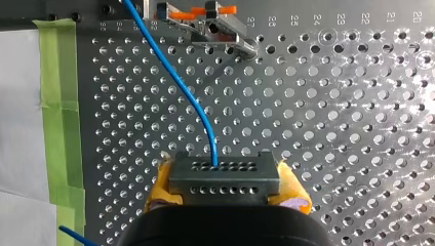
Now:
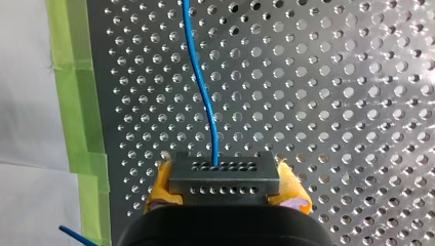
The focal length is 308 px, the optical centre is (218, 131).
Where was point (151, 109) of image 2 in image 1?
[129, 152]
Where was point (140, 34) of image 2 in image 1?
[123, 84]
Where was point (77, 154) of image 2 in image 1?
[57, 187]
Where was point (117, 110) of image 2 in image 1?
[98, 150]
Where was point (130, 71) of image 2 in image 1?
[113, 115]
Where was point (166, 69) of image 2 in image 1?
[146, 117]
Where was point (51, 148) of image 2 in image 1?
[33, 179]
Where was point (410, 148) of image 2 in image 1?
[361, 210]
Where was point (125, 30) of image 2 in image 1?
[111, 78]
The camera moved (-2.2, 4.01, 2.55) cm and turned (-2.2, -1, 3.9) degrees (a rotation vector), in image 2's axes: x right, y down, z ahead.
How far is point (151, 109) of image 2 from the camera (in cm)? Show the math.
Match in image 1: (129, 152)
Lens distortion: small
Corrected for the turn = (129, 152) rotated by (2.2, 1, -3.9) degrees = (136, 146)
Parallax in y = 146 - 109 = 37 px
Pixels from centre = 146 - 131 = 15 px
Depth = (focal length · move down - pixels from centre · move ahead) / parallax = (308 · 4.01 - 15 · 2.55) / 37 = (1235.08 - 38.25) / 37 = 1196.83 / 37 = 32.3 cm
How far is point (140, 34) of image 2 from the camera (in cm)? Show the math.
Match in image 1: (123, 84)
Lens distortion: small
Corrected for the turn = (123, 84) rotated by (2.2, 1, -3.9) degrees = (125, 79)
Parallax in y = 79 - 34 = 45 px
Pixels from centre = 79 - 131 = -52 px
Depth = (focal length · move down - pixels from centre · move ahead) / parallax = (308 · 4.01 - (-52) · 2.55) / 45 = (1235.08 - (-132.6)) / 45 = 1367.68 / 45 = 30.4 cm
